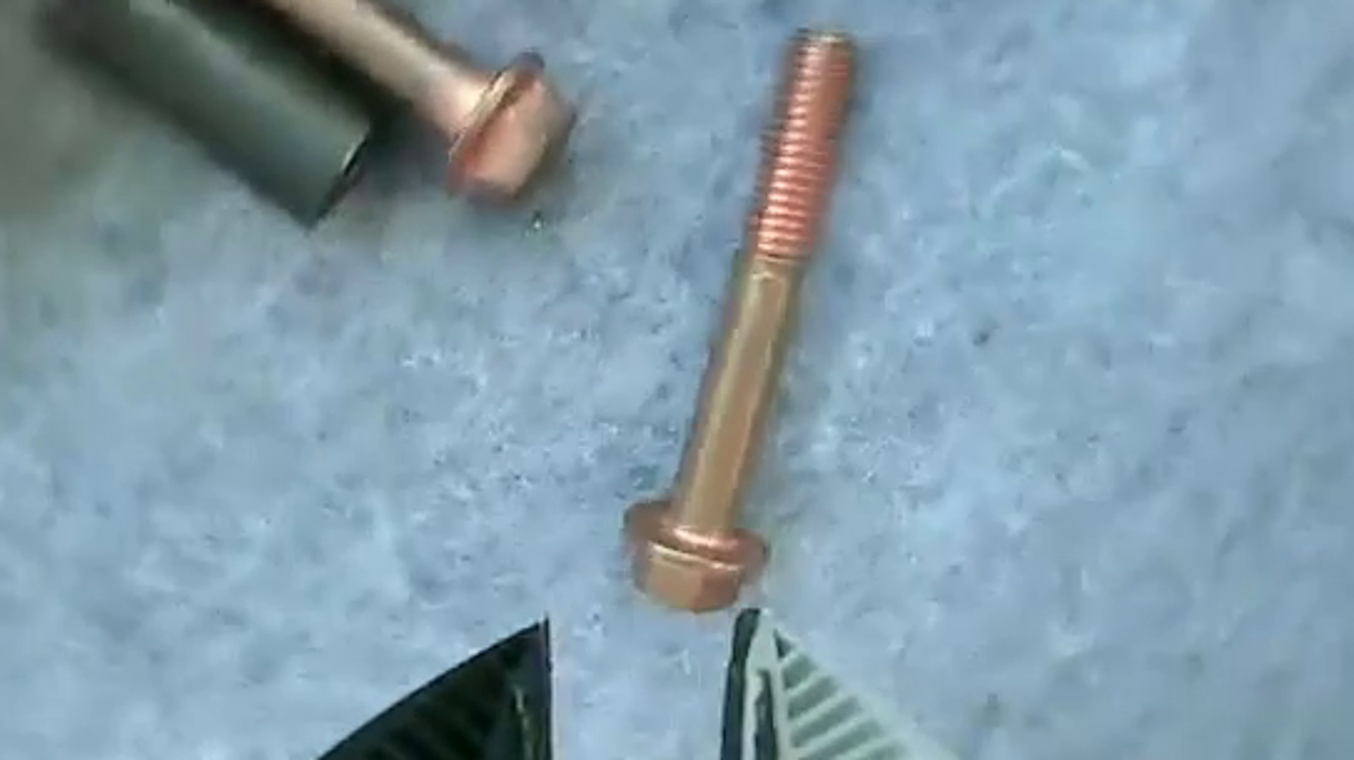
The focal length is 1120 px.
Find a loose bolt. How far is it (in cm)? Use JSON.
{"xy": [739, 367], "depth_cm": 14.5}
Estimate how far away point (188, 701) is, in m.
0.174
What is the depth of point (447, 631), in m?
0.168
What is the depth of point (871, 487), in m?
0.157
